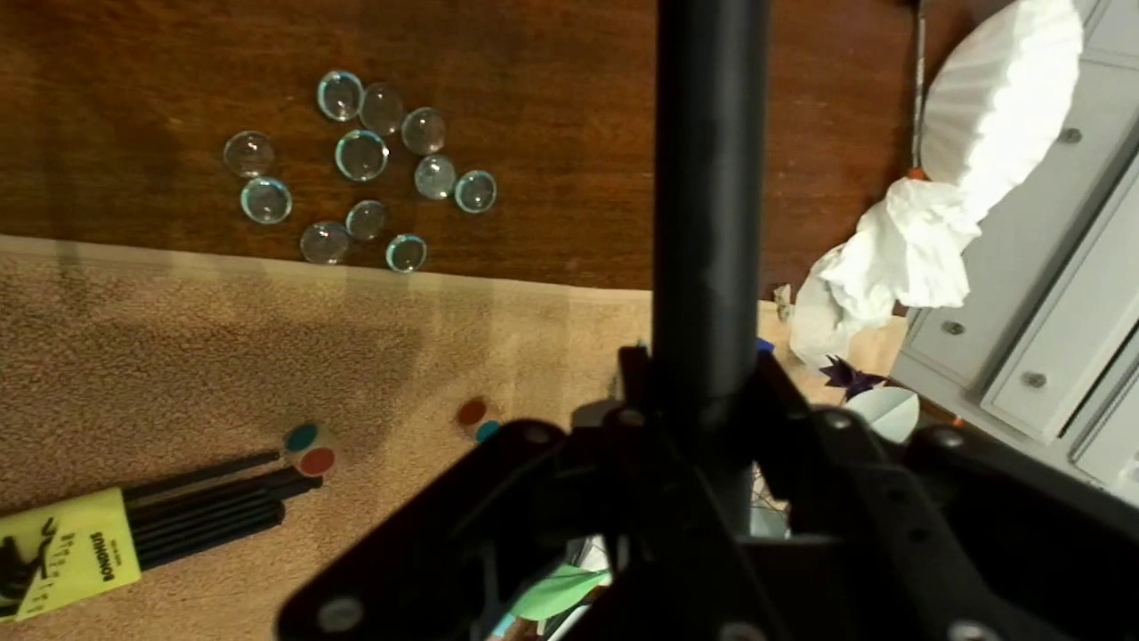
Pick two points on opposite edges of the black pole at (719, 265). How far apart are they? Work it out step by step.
Actual size ≈ 2.3 cm
Edges: (654, 264), (758, 266)
Size in pixels = √((758 − 654)² + (266 − 264)²) = 104 px
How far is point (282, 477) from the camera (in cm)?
31.4
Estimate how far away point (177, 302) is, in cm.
25.8
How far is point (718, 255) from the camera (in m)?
0.140
